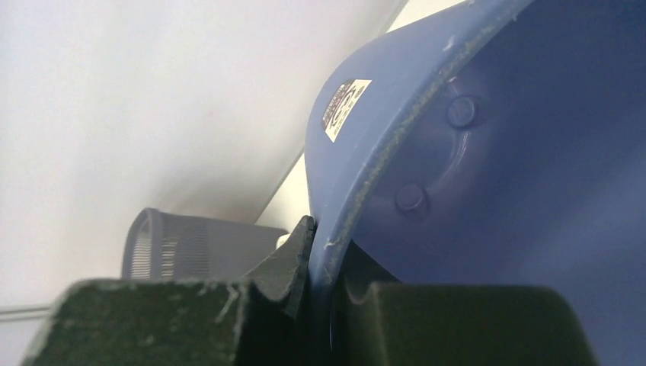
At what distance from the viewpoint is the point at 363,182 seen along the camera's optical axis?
78 millimetres

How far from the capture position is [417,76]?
0.250 ft

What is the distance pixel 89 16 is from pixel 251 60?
233 millimetres

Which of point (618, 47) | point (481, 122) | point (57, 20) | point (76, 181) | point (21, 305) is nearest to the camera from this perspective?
point (618, 47)

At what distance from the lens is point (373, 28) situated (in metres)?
0.601

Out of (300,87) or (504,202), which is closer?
(504,202)

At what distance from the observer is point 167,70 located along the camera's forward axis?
21.13 inches

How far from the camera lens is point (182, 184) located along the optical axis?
2.377 feet

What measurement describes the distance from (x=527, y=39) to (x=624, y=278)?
0.392 feet

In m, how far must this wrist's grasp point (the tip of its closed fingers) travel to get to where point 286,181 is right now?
0.659

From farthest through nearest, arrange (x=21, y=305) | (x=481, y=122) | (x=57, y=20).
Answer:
(x=21, y=305) > (x=57, y=20) > (x=481, y=122)

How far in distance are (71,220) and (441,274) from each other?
0.798 m

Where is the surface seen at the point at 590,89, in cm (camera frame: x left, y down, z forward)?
(-11.8, -4.0, 14.4)

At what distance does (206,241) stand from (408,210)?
51.7cm

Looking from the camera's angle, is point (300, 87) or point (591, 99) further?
point (300, 87)

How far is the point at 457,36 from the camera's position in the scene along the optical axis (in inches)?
2.85

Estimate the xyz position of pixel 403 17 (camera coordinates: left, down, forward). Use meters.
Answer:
(-0.144, -0.297, 0.592)

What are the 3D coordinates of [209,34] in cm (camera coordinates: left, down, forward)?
(18.2, -23.2, 51.6)

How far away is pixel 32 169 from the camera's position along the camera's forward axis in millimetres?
596

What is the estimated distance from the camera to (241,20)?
1.696ft

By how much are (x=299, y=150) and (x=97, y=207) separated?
0.452m

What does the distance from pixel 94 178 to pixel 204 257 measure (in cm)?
28.7

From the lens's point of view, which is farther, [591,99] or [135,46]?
[135,46]

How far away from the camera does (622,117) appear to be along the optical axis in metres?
0.143

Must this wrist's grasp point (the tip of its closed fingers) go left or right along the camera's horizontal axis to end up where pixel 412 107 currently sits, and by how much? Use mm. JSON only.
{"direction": "right", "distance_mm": 21}

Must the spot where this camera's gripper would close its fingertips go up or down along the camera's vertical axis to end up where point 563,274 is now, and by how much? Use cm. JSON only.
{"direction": "down", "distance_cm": 2.9}

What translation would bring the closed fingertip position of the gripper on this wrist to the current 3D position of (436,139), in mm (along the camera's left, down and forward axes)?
(-62, -40, 26)
